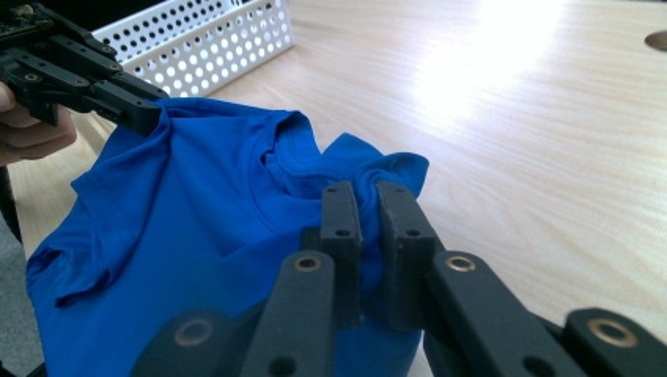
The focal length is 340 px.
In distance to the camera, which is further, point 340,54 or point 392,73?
point 340,54

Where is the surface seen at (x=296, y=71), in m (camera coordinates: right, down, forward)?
(-0.043, -0.138, 0.403)

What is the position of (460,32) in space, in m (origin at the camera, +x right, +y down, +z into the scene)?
(0.147, -0.180, 0.393)

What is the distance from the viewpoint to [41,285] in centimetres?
19.9

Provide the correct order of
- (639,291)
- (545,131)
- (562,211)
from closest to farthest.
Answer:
(639,291), (562,211), (545,131)

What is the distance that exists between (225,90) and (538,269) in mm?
363

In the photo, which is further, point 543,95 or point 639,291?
point 543,95

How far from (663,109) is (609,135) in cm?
5.0

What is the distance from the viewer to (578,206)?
20.4 centimetres

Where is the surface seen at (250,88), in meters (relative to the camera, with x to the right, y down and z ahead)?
(-0.095, -0.115, 0.397)

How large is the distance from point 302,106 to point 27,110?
21.3 centimetres

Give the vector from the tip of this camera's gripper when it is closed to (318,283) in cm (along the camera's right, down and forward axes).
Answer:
(-1.1, 1.1, -5.0)

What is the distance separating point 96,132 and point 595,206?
48.0 cm

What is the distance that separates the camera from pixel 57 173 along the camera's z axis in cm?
35.1

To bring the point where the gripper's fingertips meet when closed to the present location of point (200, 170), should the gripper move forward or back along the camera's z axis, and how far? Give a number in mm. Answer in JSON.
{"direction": "forward", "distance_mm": 86}

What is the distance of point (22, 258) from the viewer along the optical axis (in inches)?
50.09

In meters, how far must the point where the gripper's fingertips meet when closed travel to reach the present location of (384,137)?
0.183

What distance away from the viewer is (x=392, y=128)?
292mm

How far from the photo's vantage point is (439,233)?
0.688 feet

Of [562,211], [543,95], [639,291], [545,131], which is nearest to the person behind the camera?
[639,291]

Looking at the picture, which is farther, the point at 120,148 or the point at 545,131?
the point at 545,131

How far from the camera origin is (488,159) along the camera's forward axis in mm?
244

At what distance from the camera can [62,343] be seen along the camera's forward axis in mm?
169

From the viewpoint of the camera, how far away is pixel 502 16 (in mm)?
400

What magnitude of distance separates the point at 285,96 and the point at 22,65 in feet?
0.701

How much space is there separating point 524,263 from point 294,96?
267mm

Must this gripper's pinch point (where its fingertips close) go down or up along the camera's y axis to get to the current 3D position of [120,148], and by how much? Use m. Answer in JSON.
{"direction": "up", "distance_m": 0.033}
